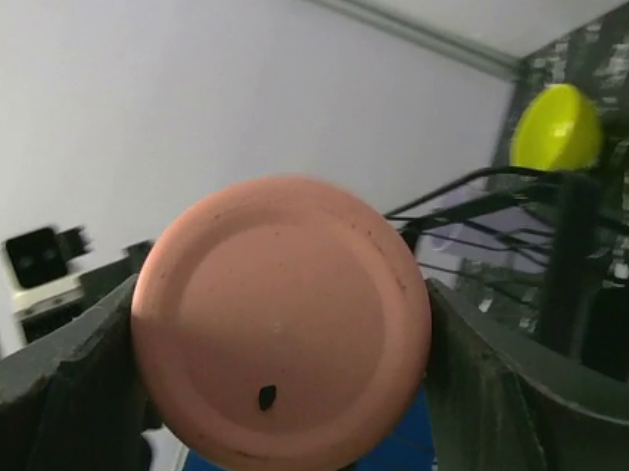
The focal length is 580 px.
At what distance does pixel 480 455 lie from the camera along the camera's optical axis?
0.096 m

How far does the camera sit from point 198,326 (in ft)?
0.359

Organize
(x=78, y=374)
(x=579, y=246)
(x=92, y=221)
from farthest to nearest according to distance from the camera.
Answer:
(x=92, y=221)
(x=579, y=246)
(x=78, y=374)

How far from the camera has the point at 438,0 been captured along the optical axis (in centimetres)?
81.9

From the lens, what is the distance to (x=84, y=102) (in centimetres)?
81.3

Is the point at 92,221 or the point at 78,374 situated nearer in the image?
the point at 78,374

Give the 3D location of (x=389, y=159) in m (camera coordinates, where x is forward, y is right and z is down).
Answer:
(0.897, 0.116, -0.118)

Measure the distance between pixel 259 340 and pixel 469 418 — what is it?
0.040m

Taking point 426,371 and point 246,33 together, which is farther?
point 246,33

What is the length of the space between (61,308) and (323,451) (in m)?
0.343

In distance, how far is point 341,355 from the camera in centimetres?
11.1

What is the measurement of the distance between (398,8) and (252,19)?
0.223 metres

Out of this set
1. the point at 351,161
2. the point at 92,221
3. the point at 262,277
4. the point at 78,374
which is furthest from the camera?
the point at 351,161

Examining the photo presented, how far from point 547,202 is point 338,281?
0.664 feet

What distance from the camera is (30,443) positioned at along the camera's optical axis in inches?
2.78

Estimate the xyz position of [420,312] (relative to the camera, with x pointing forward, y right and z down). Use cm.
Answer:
(11.4, 2.1, 1.5)

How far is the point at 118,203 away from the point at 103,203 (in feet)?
0.068

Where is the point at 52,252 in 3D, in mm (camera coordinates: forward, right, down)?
(432, -200, 13)

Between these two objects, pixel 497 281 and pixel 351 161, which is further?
pixel 351 161

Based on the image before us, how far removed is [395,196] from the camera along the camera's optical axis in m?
0.899

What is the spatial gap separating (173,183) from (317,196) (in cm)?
75.7

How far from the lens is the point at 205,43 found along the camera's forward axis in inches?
33.19

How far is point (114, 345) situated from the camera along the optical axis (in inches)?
4.03
